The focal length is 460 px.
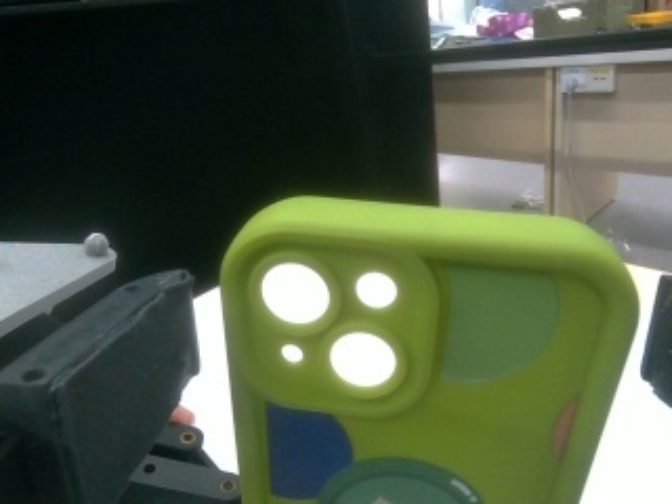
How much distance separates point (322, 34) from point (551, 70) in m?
0.768

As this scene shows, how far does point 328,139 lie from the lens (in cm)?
150.4

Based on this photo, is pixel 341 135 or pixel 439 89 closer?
pixel 341 135

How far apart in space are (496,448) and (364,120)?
4.958 feet

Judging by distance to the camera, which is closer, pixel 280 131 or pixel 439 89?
pixel 280 131

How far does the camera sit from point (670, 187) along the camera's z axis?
2002 millimetres

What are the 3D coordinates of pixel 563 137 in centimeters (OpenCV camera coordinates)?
(81.0, -40.7, 155.4)

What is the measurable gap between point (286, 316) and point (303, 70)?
1.446 meters

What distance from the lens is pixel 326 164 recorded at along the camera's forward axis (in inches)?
59.02

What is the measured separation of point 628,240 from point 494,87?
0.782m

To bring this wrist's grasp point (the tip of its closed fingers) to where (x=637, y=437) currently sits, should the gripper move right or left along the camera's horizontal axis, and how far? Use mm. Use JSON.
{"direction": "right", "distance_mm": 153}

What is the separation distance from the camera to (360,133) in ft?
5.097

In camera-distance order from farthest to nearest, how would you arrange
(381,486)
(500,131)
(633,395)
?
1. (500,131)
2. (633,395)
3. (381,486)

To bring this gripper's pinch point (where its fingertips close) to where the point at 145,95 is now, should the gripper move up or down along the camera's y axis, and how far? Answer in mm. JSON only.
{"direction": "up", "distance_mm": 348}

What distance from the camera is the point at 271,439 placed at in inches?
3.69

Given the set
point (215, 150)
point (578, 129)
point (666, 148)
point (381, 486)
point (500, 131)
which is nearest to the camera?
point (381, 486)

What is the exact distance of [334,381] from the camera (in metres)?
0.085

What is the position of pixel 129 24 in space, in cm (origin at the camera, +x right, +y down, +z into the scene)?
(-43.7, -48.5, 100.7)

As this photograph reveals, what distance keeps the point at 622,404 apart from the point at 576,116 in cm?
149.3

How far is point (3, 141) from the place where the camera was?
82.3 cm

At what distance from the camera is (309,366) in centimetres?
8.5

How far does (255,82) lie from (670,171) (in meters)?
1.296

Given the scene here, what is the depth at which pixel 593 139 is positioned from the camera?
148.9 centimetres

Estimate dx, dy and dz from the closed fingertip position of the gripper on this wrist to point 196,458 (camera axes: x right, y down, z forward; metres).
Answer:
(-0.065, 0.062, 0.045)

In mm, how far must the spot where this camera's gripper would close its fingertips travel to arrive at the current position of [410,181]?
1425

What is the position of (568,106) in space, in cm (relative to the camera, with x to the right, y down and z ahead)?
(79.6, -50.2, 149.7)

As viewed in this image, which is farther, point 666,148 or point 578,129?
point 578,129
